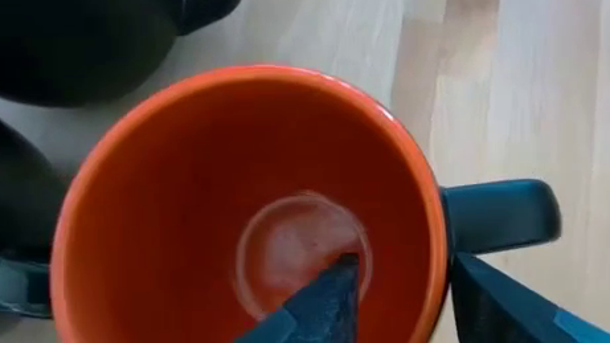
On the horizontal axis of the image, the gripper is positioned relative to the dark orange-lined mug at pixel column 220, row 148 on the right.
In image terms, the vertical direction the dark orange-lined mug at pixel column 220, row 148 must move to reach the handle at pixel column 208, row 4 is up.
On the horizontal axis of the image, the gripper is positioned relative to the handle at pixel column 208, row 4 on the right.
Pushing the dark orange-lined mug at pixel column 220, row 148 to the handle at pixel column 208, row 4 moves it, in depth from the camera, farther
